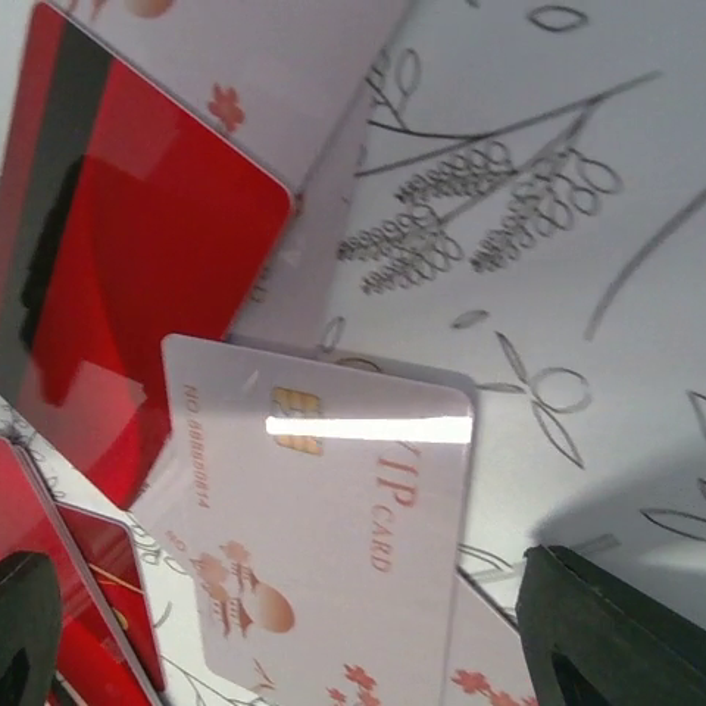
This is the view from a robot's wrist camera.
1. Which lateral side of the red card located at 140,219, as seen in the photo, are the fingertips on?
right
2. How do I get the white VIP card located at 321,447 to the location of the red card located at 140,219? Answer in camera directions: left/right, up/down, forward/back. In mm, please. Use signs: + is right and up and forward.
-30, +38, +0
